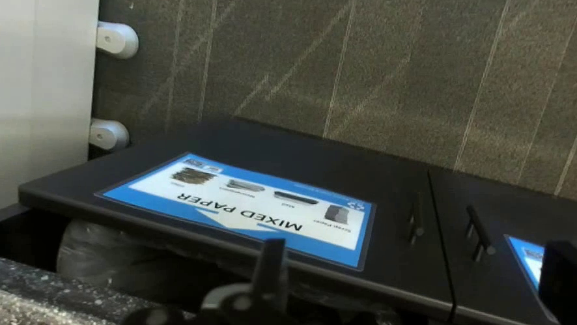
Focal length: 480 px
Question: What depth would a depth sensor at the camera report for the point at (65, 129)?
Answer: About 1112 mm.

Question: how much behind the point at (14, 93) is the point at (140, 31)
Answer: Just about 217 mm.

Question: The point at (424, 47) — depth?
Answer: About 1022 mm.

